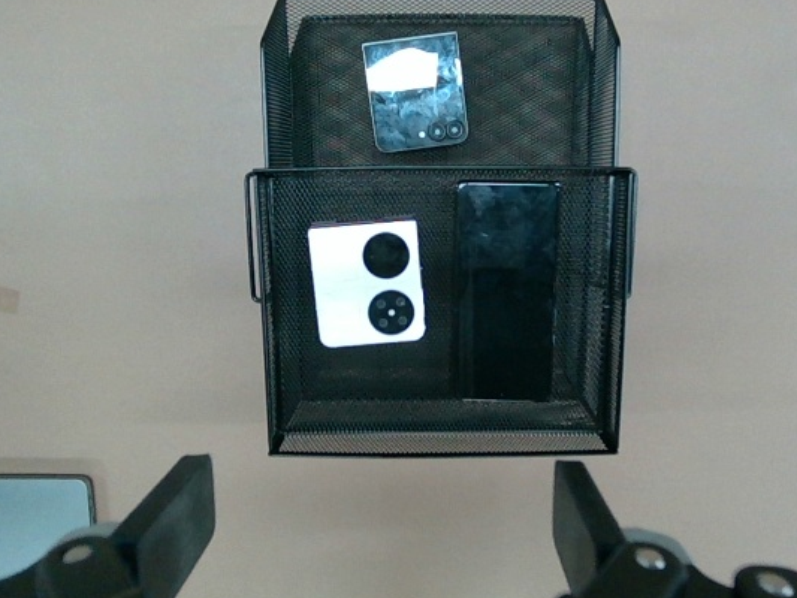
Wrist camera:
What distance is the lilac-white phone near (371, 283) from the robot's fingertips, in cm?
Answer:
23.9 cm
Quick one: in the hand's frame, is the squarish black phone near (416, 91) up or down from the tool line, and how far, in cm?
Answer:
15.5 cm up
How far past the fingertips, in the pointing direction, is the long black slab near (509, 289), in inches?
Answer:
9.6 in
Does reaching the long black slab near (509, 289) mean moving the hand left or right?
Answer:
right
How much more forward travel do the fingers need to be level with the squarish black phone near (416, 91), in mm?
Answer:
294 mm
